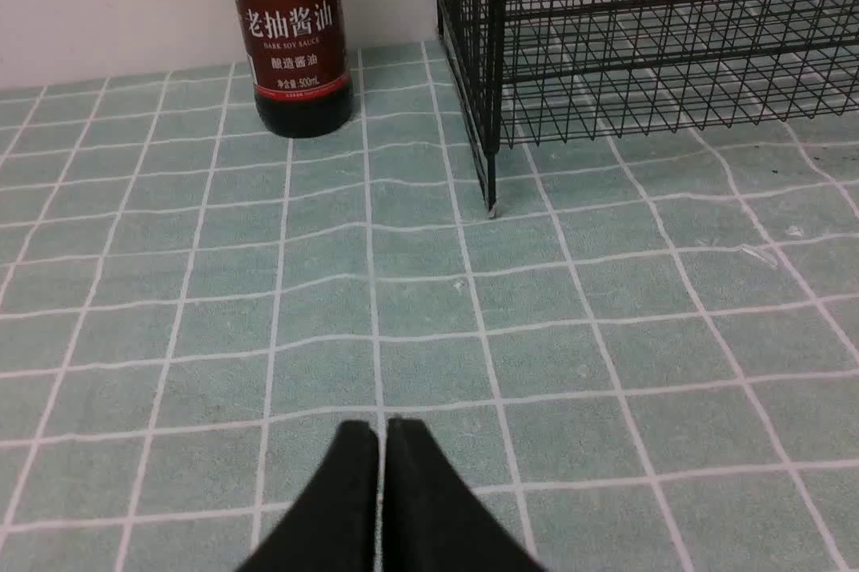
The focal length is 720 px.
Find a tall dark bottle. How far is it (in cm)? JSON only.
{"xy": [292, 25], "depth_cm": 42.5}
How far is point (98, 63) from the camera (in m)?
0.558
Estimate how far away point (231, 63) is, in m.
0.567
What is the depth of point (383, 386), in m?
0.308
